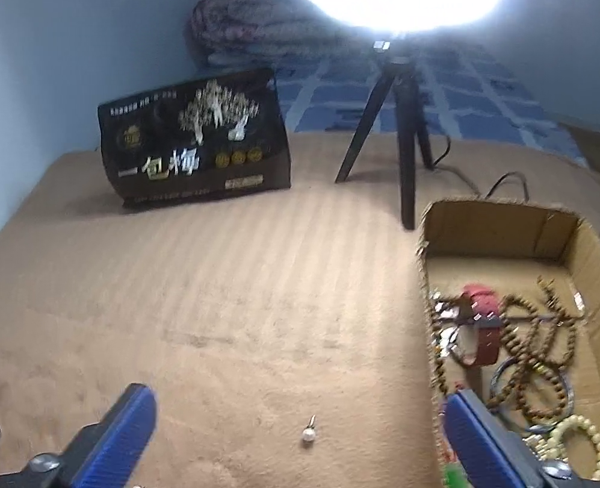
> Pixel x=343, y=305 vs pixel x=133, y=423: is the first one farther from the camera? Yes or no?
yes
> Pixel x=416, y=404 vs pixel x=213, y=334: is the first one farther from the camera? Yes or no?
no
> Pixel x=14, y=466 vs pixel x=62, y=262: is the first one farther from the camera? Yes or no?
no
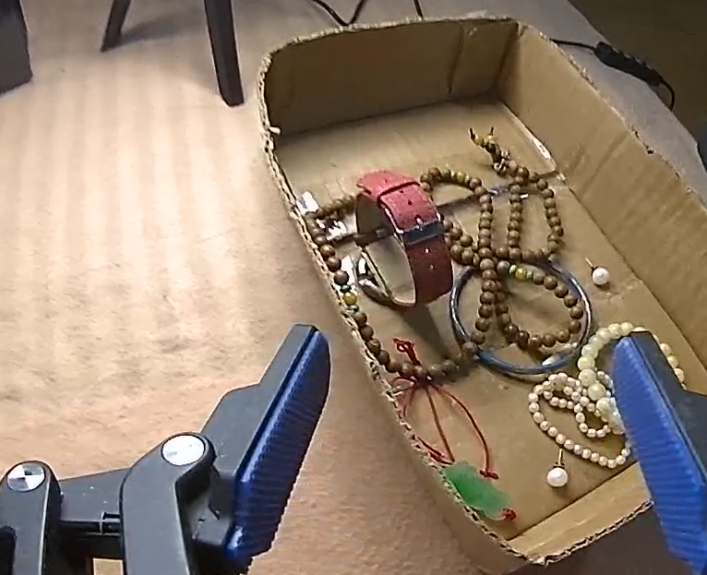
> Pixel x=232, y=79 vs pixel x=107, y=345: is the first one farther from the camera? Yes or no?
yes
> Pixel x=30, y=304 vs pixel x=577, y=183: is the first one farther from the camera? Yes or no?
no
> Pixel x=603, y=17 vs pixel x=378, y=116: is the first one farther from the camera? Yes or no?
yes
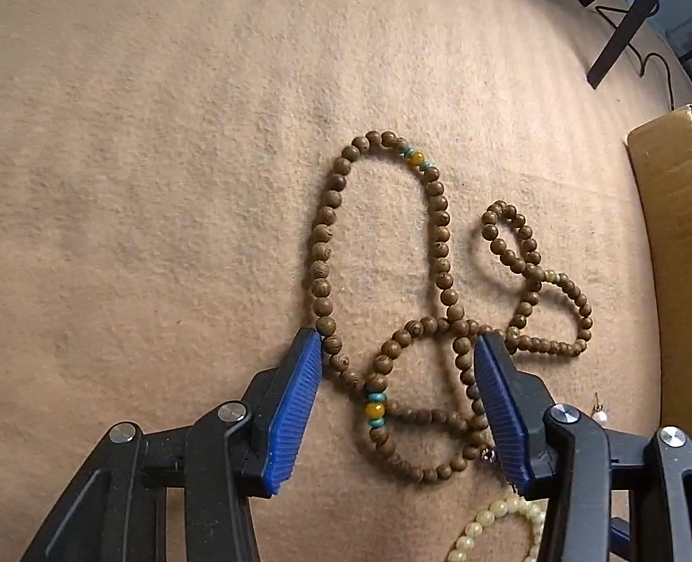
> Pixel x=541, y=143 vs pixel x=245, y=331: is the first one farther from the camera? Yes or no?
yes
> Pixel x=500, y=430 vs pixel x=530, y=317: is the first one farther from the camera? Yes or no?
no
> Pixel x=489, y=218 vs pixel x=409, y=412: is the first one farther from the camera? Yes or no?
yes
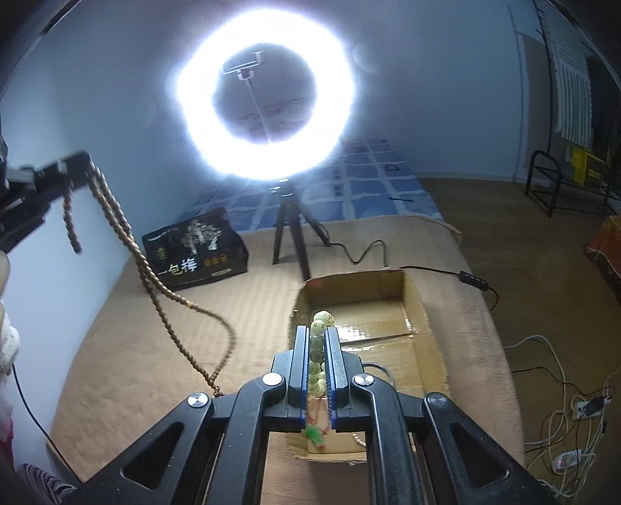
> Pixel x=394, y=420 vs pixel x=261, y=357: is the first one farther from the camera? Yes or no?
no
> Pixel x=344, y=277 vs pixel x=407, y=386: is the first one farther from the camera? Yes or no?
yes
> Pixel x=255, y=337 vs pixel x=336, y=220: is the first one farther from the camera? Yes or no?
no
